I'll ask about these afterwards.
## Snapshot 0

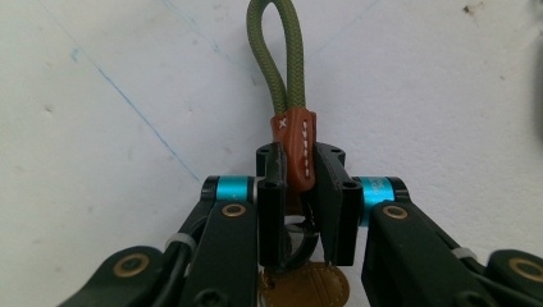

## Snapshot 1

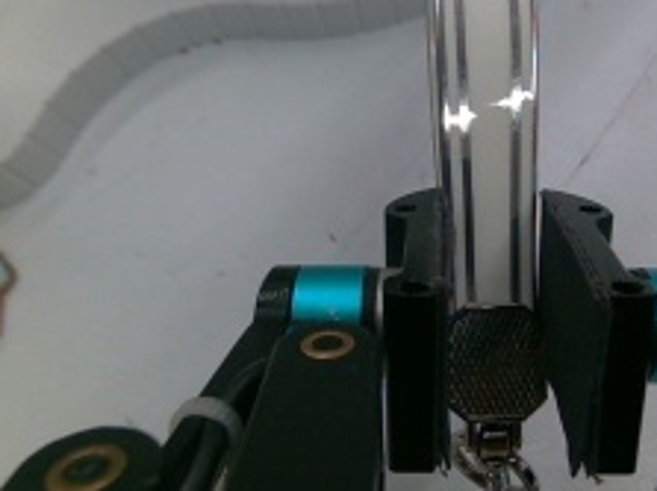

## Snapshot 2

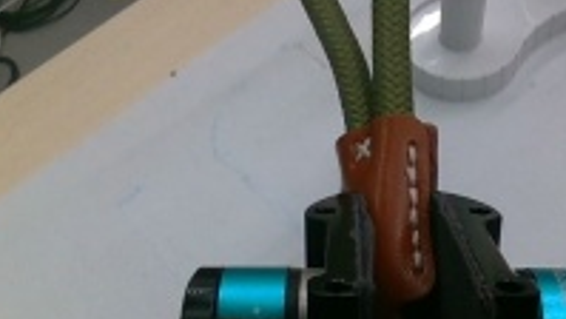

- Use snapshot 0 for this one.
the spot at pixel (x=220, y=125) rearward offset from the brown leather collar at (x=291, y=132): 4.4 centimetres
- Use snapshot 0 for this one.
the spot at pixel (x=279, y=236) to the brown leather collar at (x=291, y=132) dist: 3.4 centimetres
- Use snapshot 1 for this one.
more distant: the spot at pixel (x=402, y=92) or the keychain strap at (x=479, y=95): the spot at pixel (x=402, y=92)
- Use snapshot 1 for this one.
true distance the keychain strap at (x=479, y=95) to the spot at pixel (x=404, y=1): 10.1 centimetres
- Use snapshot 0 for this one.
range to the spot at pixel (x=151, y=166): 13.1 centimetres
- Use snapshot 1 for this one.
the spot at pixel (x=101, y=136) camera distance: 19.0 centimetres
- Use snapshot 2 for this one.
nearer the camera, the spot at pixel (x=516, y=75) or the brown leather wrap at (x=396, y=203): the brown leather wrap at (x=396, y=203)
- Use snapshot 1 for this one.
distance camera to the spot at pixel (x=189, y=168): 18.1 centimetres
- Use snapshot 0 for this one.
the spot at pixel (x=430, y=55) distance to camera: 14.5 centimetres
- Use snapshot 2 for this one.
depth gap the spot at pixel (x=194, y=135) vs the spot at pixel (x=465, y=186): 4.4 centimetres
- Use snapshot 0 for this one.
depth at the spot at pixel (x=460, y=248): 6.2 centimetres
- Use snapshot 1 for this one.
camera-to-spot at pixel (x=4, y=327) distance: 17.8 centimetres
